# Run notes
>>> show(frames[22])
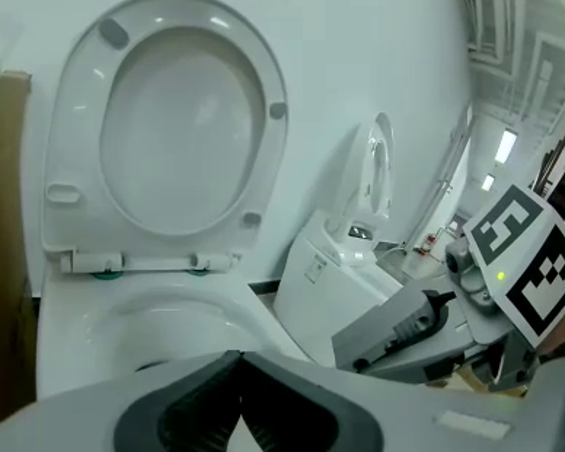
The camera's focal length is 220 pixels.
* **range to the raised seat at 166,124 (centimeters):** 25.9
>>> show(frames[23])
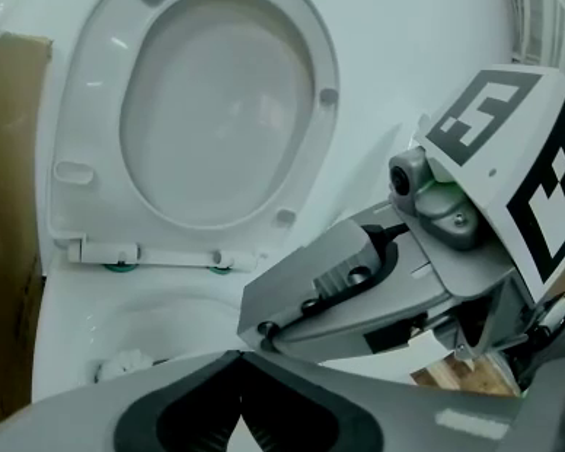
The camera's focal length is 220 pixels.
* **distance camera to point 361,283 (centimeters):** 11.4
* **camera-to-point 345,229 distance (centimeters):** 13.1
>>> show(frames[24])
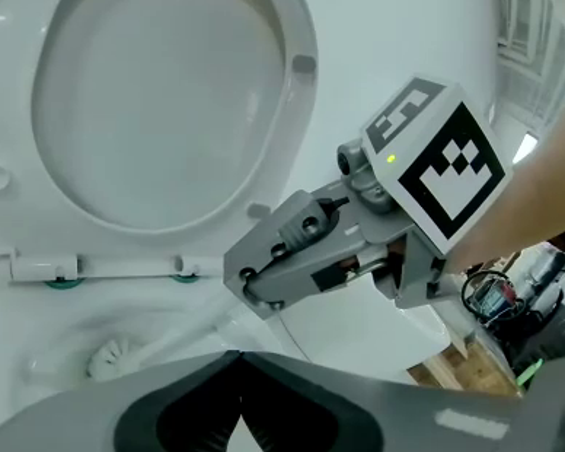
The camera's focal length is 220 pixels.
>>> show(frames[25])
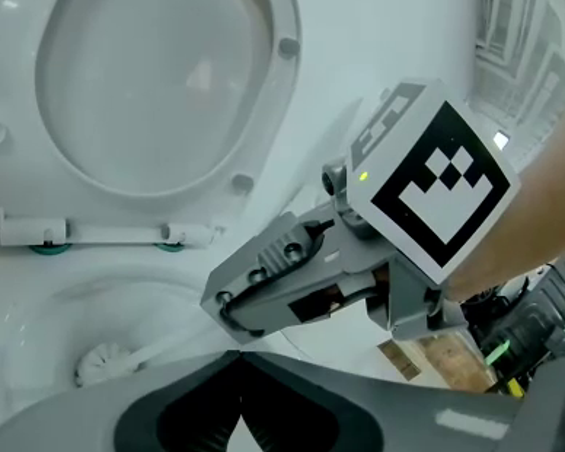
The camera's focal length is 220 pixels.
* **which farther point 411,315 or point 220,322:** point 220,322
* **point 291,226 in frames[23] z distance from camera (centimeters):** 39.2
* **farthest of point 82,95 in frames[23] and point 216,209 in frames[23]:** point 216,209 in frames[23]
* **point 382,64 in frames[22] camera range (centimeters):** 86.1
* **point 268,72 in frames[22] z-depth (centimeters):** 32.5
